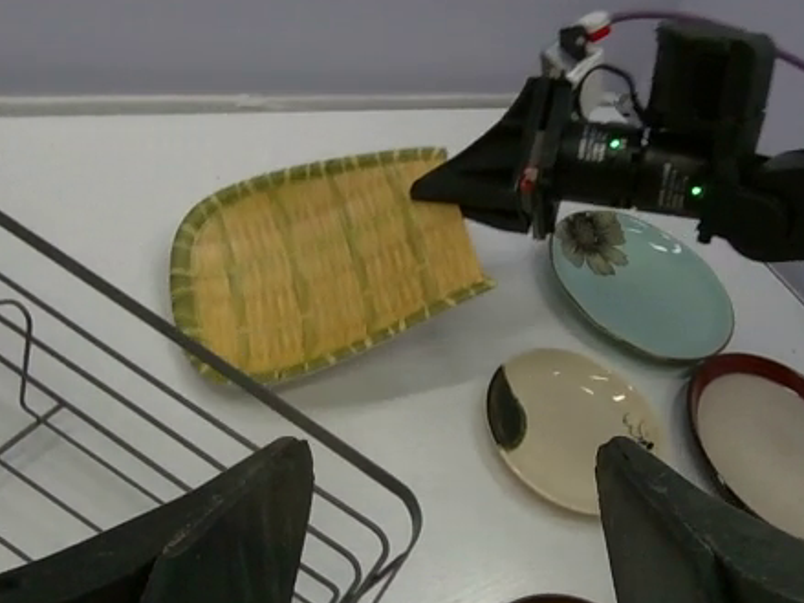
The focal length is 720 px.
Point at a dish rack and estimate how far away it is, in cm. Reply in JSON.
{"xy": [46, 420], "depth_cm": 40.9}
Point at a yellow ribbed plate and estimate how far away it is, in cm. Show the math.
Position in the image: (303, 264)
Opposite edges: (174, 313), (459, 211)
Apparent size = sqrt((459 - 174)^2 + (313 - 211)^2) = 303 px
True size ≈ 20.5 cm
Distance = focal length * true size / apparent size = 720 * 20.5 / 303 = 48.7 cm
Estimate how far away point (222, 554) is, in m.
0.10
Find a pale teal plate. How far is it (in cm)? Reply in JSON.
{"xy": [641, 286], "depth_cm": 70.7}
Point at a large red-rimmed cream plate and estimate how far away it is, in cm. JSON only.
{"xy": [792, 457], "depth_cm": 61.9}
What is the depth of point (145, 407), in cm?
43.7
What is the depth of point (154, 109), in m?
0.64
